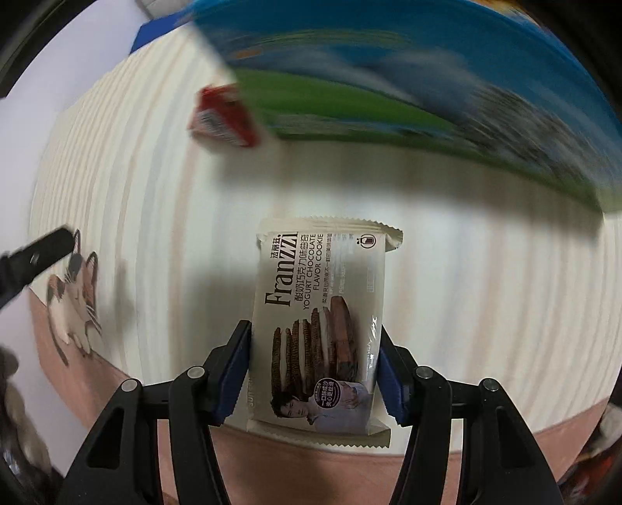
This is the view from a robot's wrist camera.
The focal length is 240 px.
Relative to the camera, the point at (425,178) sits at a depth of 4.7 inches.
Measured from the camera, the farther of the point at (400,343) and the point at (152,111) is the point at (152,111).
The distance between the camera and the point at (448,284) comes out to 4.6 inches.
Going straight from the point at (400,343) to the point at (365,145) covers 4.5 inches.
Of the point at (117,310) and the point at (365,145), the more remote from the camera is the point at (117,310).
